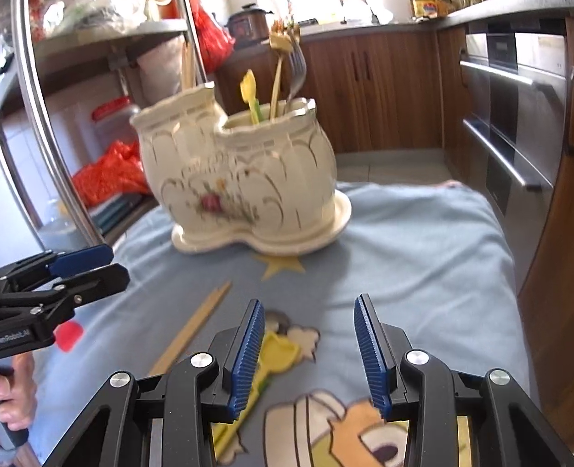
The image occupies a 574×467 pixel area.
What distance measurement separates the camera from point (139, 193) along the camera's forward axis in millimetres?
604

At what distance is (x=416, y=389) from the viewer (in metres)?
0.06

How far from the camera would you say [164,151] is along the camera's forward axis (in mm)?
204

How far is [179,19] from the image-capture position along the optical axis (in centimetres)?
60.8

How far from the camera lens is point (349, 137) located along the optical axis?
1.47m

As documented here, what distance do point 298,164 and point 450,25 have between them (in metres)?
1.06

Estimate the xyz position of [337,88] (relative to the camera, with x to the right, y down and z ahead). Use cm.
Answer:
(24.7, -75.6, 132.0)

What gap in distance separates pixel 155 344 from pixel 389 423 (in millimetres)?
176

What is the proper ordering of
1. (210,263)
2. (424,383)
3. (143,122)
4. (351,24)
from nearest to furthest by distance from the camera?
1. (424,383)
2. (143,122)
3. (210,263)
4. (351,24)

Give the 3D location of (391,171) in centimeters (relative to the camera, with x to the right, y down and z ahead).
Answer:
(55.9, -33.4, 142.7)

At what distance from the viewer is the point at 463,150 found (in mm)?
975

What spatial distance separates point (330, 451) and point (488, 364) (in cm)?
10.0

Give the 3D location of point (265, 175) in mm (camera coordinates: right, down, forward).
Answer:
(-15, -39, 188)

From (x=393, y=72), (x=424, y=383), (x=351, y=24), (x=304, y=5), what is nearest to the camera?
(x=424, y=383)

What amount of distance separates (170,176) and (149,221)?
16.9cm

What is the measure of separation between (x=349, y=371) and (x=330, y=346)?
0.02 meters

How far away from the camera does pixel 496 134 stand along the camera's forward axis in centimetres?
60.3

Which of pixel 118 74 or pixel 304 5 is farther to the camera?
pixel 304 5

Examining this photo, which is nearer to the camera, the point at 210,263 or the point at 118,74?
the point at 210,263

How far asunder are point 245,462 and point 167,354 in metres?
0.10

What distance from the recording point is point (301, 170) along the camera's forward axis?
0.19 m

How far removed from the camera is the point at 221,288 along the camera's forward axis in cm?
23.2
